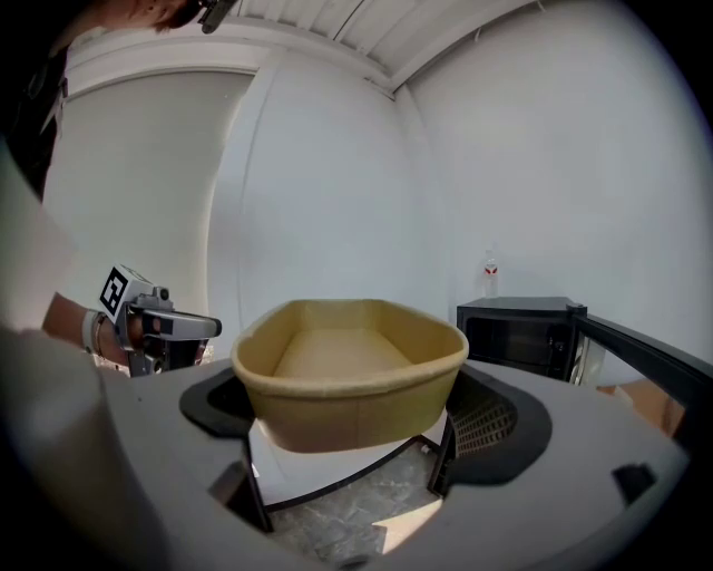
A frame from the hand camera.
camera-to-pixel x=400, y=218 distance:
88.0 cm.
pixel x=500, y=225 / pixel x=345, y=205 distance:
73.1 cm.
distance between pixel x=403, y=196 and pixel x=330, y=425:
105.9 cm.
